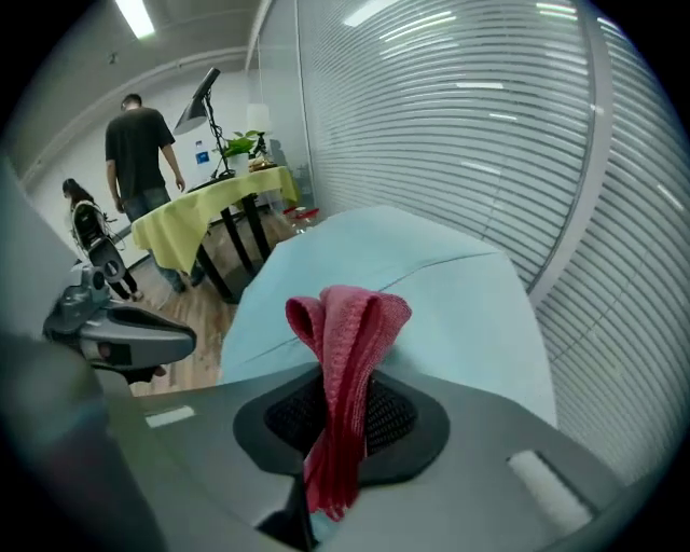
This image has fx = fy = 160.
[request] How far into the scene is the point at (414,192), counting from the camera?
[reply] 46 cm
[request] When you look at this picture and think about how far things are from the camera, which would you say is nearer, the cloth at (347,329) or the umbrella at (431,280)?
[reply] the cloth
[request] Can you tell how far the point at (232,149) is from the camera?
[reply] 54 cm
[request] Is the point at (317,164) set back farther from the camera than the point at (217,263)?
[reply] no
[request] Depth check: is the point at (475,265) in front of the point at (225,278) from the camera's point of view?
[reply] yes
[request] What distance is there between the umbrella at (431,280) and the point at (217,263)?
[reply] 210 cm
